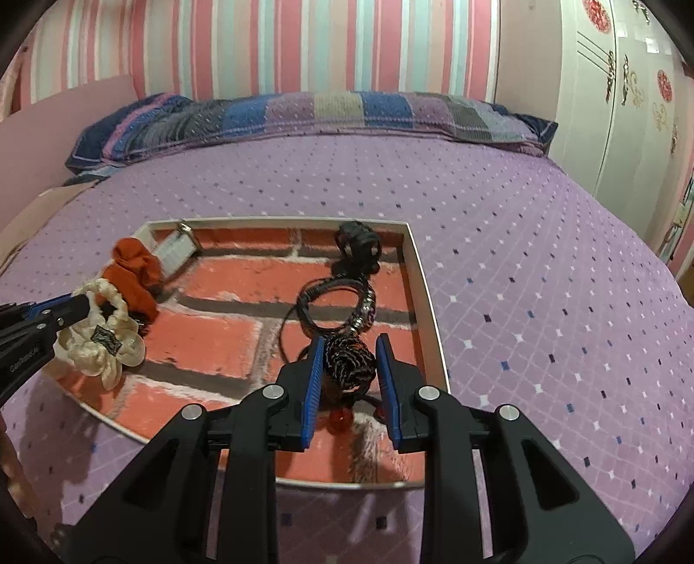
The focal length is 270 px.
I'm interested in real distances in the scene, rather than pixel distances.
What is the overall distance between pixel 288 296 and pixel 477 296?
0.586 ft

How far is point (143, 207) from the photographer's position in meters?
0.408

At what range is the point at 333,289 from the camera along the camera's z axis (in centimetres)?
24.3

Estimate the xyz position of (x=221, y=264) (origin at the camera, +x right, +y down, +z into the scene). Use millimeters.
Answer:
(-133, -12, 265)

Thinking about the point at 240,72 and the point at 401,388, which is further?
the point at 240,72

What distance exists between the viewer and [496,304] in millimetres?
228

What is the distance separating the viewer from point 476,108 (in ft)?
2.888

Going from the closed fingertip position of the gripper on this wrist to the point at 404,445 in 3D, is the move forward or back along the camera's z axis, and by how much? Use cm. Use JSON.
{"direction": "back", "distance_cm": 7.0}

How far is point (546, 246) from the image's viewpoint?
0.308m

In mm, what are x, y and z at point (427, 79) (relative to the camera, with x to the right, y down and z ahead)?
(446, -1086, 1138)

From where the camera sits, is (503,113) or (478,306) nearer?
(478,306)

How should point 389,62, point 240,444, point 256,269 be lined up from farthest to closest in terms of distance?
point 389,62, point 256,269, point 240,444

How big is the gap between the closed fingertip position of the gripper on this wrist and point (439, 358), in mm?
65

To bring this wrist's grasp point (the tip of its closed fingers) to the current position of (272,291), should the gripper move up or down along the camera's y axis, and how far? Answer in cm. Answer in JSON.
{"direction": "up", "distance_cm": 2.3}

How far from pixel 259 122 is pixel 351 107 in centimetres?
31.3

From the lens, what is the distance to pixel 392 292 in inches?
9.53

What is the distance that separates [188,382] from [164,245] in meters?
0.169

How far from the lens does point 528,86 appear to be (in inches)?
31.70

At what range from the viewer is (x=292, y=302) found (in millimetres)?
229

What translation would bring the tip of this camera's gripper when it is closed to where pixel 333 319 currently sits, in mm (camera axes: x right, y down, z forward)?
(-11, -1, 87)

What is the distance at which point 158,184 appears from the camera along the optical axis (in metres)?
0.505

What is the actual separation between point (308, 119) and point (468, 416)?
35.65 inches

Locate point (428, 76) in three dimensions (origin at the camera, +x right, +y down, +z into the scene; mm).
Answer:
(455, -1102, 1125)

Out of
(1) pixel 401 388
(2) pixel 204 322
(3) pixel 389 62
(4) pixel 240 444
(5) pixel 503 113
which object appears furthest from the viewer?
(3) pixel 389 62

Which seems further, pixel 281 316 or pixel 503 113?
pixel 503 113

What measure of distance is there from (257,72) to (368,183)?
1.305 metres

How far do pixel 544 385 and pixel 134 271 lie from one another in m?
0.358
